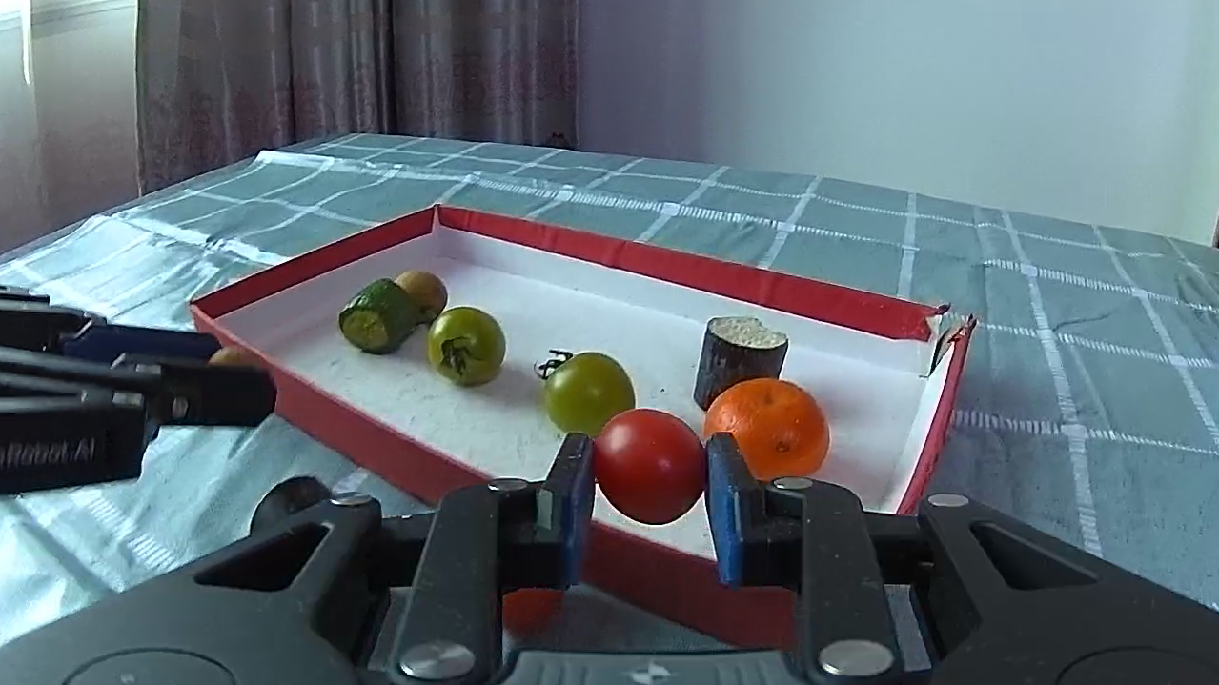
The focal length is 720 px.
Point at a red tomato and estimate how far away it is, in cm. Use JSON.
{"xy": [649, 463], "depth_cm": 13.4}
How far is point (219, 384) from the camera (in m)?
0.169
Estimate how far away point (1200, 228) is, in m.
0.819
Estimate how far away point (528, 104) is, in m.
1.426
